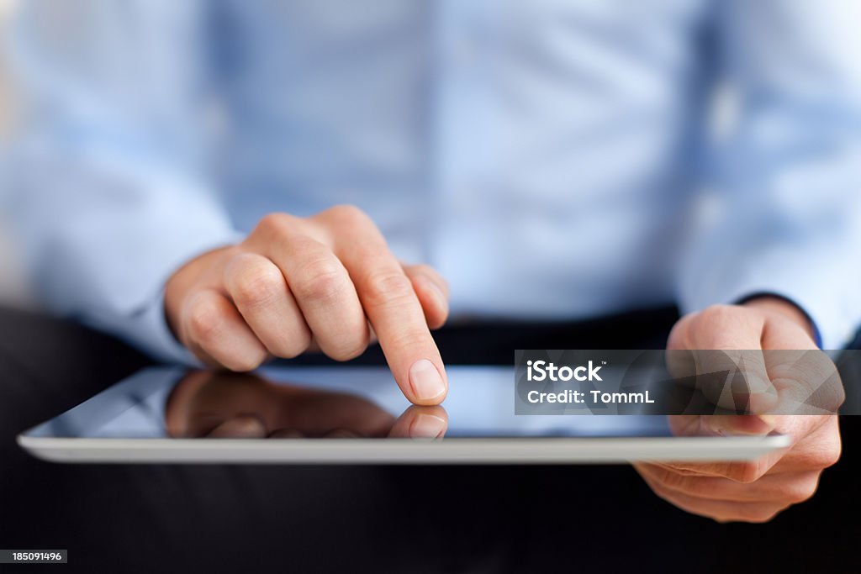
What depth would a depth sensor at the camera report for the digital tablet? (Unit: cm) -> 35.9
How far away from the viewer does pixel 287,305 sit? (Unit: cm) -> 39.6
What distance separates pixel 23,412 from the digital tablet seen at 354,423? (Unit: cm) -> 13.3
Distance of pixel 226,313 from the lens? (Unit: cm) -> 40.5
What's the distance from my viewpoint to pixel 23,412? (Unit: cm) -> 40.9
